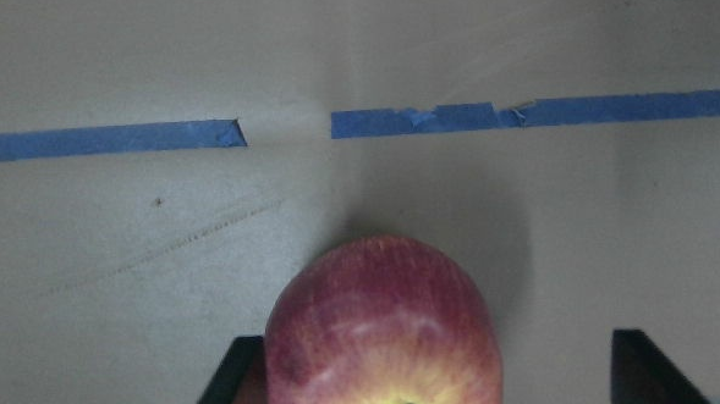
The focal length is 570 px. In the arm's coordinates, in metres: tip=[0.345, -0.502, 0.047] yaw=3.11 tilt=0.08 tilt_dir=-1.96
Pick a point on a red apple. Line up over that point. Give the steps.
Red apple: at (380, 341)
Going straight down, the gripper lands at: (434, 346)
Offset right in the picture ≈ -0.015 m
Offset up in the picture ≈ 0.006 m
Picture right, in the arm's axes = (cos(yaw), sin(yaw)) = (cos(3.11), sin(3.11)) = (-1.000, 0.032)
Picture up, in the arm's axes = (-sin(yaw), cos(yaw)) = (-0.032, -1.000)
Move = offset right × picture right + offset up × picture up = -0.015 × (-1.000, 0.032) + 0.006 × (-0.032, -1.000) = (0.015, -0.006) m
Target = tip + move = (0.345, -0.502) + (0.015, -0.006) = (0.360, -0.508) m
Distance to move = √(0.015² + (-0.006)²) = 0.016 m
Lined up before moving (within 0.02 m)? 0.016 < 0.02, so yes
